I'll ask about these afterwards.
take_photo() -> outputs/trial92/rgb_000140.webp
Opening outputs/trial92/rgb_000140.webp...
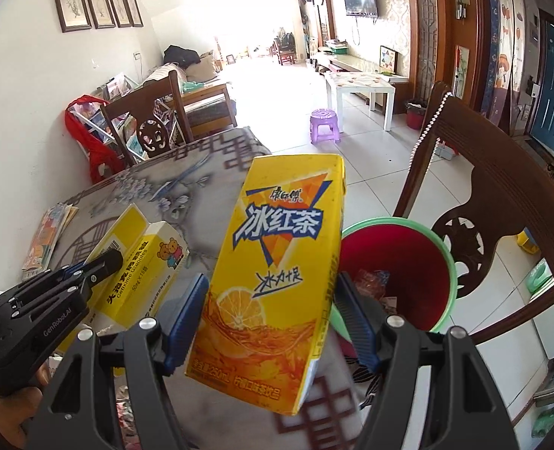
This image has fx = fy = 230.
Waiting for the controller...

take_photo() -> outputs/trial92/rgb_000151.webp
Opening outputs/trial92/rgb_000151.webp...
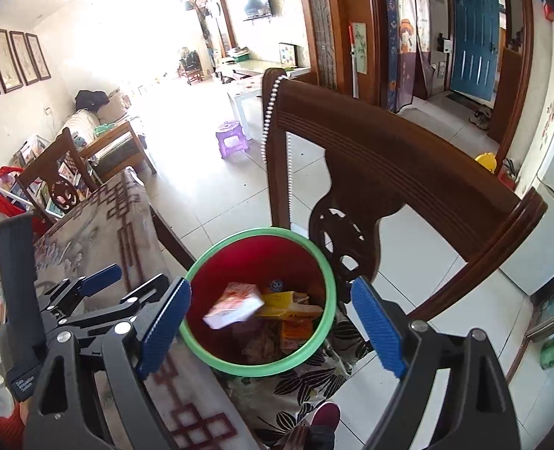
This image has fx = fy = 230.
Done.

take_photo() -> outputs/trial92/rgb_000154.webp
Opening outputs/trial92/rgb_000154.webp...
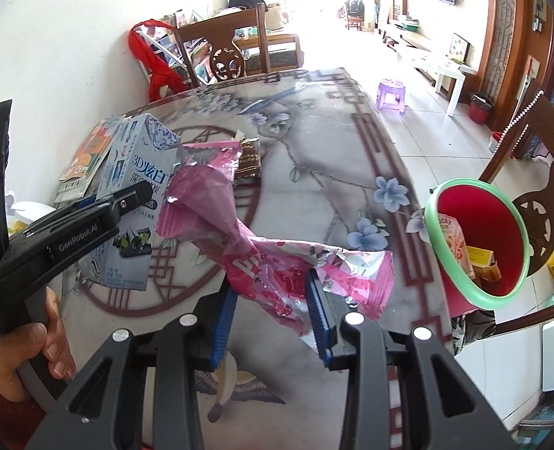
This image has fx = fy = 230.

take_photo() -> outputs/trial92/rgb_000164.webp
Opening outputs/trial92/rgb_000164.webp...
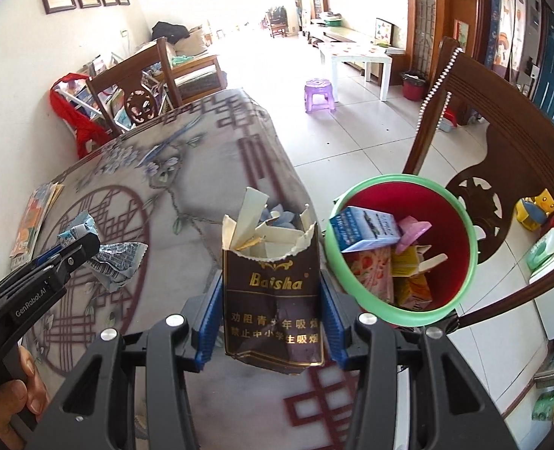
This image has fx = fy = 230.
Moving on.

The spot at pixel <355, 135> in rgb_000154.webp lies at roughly 384 millimetres from the camera.
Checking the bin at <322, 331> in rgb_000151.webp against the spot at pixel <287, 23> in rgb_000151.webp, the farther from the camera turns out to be the spot at pixel <287, 23> in rgb_000151.webp.
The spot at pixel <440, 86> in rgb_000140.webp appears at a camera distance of 283 millimetres.
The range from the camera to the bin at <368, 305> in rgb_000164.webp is 241 millimetres.
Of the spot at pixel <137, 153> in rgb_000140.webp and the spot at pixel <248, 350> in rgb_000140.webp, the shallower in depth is the spot at pixel <248, 350> in rgb_000140.webp.
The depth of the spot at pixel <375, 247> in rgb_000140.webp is 435 millimetres.
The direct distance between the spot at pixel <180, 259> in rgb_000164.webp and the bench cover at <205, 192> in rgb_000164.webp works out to 119 millimetres.
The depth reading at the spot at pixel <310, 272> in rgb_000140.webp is 98 millimetres.
